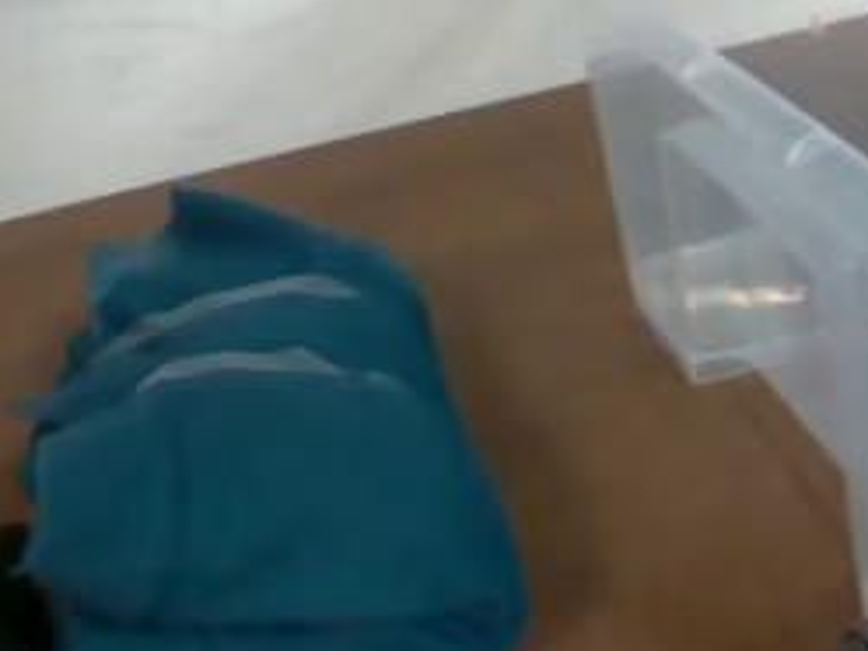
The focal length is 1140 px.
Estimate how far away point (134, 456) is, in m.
0.280
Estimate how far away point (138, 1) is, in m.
0.591
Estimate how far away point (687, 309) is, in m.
0.368
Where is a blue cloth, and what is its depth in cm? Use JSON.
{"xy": [271, 554], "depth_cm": 27.6}
